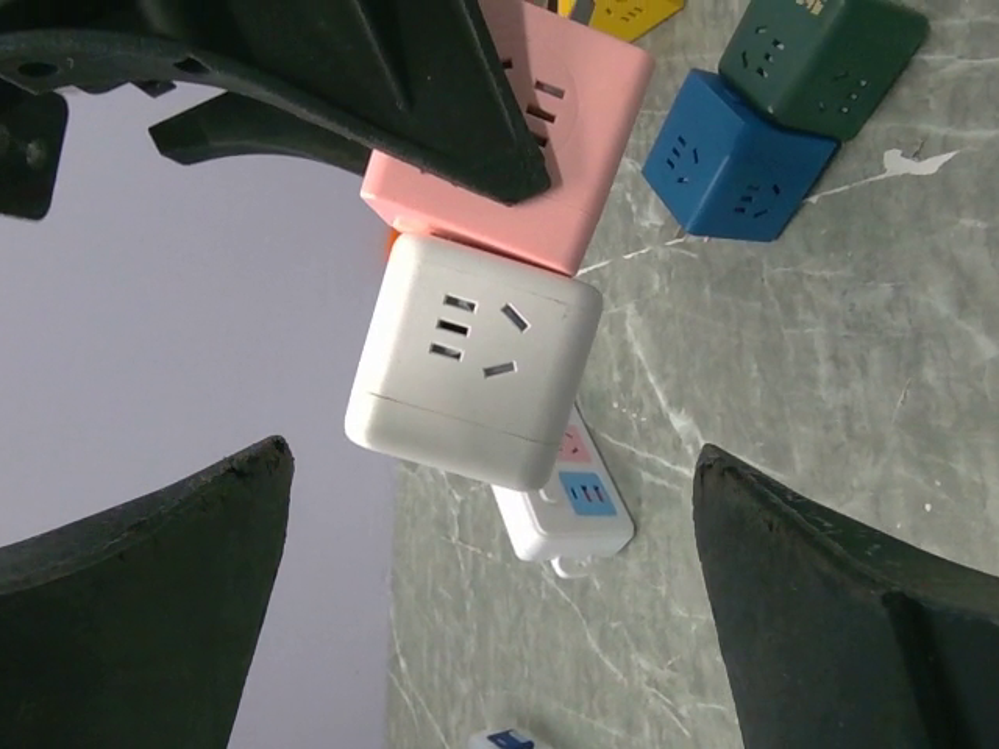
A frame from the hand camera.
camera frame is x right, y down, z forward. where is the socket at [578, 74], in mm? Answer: (15, -76, 166)
